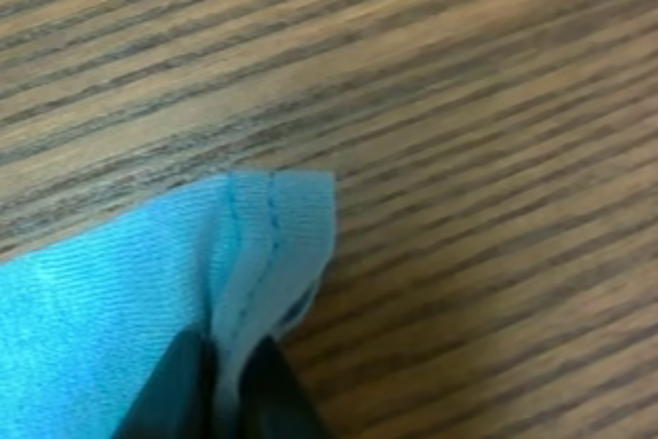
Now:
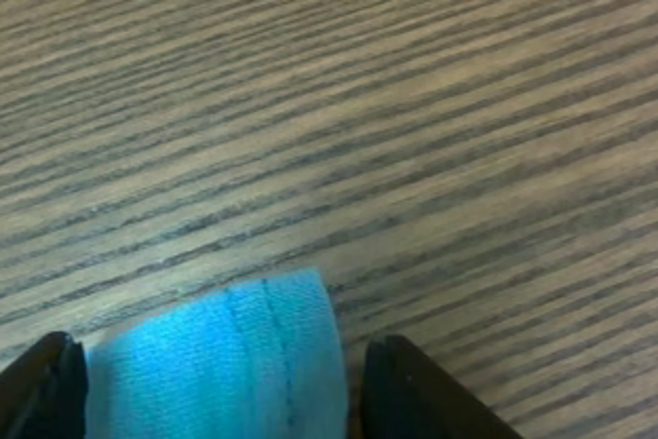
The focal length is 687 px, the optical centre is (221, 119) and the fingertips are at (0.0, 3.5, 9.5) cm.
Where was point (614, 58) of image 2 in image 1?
out of view
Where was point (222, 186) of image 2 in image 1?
[172, 5]
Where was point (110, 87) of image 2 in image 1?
out of view
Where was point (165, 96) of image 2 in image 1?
out of view
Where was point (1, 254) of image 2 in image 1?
out of view
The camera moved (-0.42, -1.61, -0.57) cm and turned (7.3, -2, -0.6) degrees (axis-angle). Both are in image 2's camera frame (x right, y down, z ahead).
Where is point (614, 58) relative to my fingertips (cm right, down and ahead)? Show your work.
In image 1: out of view, so can't triangulate
Estimated depth ≈ 12.7 cm
Right of the camera = (x - centre x) * depth / focal length = (614 - 221) * 12.7 / 687 = 7.3 cm
Down from the camera = (y - centre y) * depth / focal length = (58 - 119) * 12.7 / 687 = -1.1 cm
Offset = (right, down, depth) - fingertips = (7.3, -1.1, 12.7) - (0.0, 3.5, 9.5) = (7.3, -4.6, 3.2) cm
Would closing now pinch that exact spot? no
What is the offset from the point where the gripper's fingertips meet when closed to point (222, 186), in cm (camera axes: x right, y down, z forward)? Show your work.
In image 1: (172, 5)
Lens distortion: small
Without the rotation = (172, 5) rotated by (-7.3, 2, 0.6) degrees = (197, 93)
Shift in y = 93 - 186 = -93 px
Pixels from centre = 93 - 119 = -26 px
Depth = (focal length * move down - pixels from centre * move ahead) / shift = (687 * (-1.61) - (-26) * (-0.57)) / (-93) = (-1106.07 - 14.82) / (-93) = -1120.89 / (-93) = 12.1 cm
Right of the camera = (x - centre x) * depth / focal length = (222 - 221) * 12.1 / 687 = 0.0 cm
Down from the camera = (y - centre y) * depth / focal length = (186 - 119) * 12.1 / 687 = 1.2 cm
Offset = (right, down, depth) - fingertips = (0.0, 1.2, 12.1) - (0.0, 3.5, 9.5) = (0.0, -2.3, 2.6) cm
Would closing now pinch that exact spot? no
